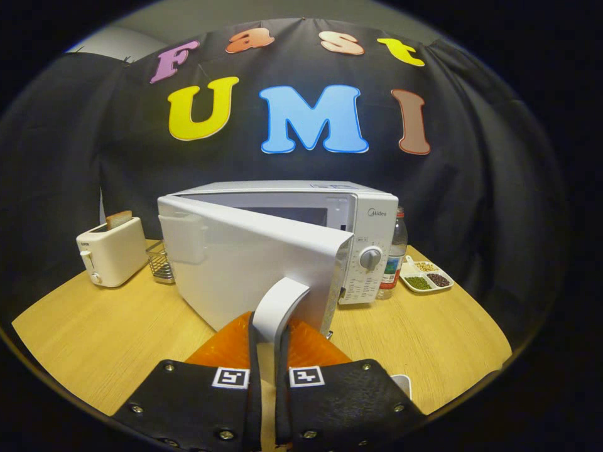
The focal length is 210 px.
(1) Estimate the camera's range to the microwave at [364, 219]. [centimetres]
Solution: 32.0
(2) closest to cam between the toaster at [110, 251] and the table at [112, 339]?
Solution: table
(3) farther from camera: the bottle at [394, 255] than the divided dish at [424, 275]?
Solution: nope
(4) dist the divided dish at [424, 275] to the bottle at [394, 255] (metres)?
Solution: 0.195
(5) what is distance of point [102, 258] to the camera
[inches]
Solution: 12.3
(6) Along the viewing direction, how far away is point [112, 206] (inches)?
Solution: 26.5
